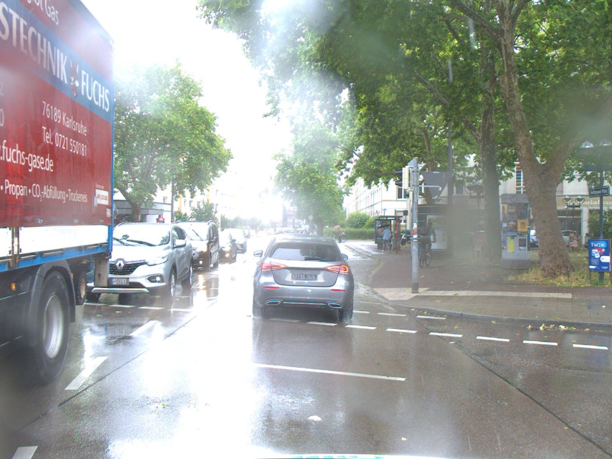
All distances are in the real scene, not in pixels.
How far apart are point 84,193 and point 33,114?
5.61ft

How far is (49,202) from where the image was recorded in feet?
18.5

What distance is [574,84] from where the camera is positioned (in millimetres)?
27678

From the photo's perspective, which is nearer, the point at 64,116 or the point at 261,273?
the point at 64,116

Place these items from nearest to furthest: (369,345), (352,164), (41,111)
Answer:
(41,111), (369,345), (352,164)

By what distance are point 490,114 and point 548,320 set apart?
18162 millimetres

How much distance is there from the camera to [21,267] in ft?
16.4

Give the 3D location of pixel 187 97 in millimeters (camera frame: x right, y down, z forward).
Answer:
(-11756, -12430, 60951)

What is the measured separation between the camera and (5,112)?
15.4 ft

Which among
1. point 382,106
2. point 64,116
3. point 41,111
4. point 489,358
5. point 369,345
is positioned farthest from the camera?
point 382,106

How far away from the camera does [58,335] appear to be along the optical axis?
6.34 meters

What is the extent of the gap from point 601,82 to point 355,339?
23952mm

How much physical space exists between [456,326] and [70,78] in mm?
7622

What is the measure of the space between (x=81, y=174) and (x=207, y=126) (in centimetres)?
5017

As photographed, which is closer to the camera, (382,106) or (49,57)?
(49,57)

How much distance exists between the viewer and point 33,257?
5.25 meters

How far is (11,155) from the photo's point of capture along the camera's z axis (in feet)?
15.8

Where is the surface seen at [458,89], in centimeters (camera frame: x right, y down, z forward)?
(634, -553, 2564)

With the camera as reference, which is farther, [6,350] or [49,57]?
[49,57]

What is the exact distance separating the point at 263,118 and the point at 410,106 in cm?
820

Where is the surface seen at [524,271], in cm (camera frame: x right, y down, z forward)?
(820, 149, 2319)

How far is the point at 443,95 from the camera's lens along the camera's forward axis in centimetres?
3053

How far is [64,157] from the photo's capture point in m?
6.13
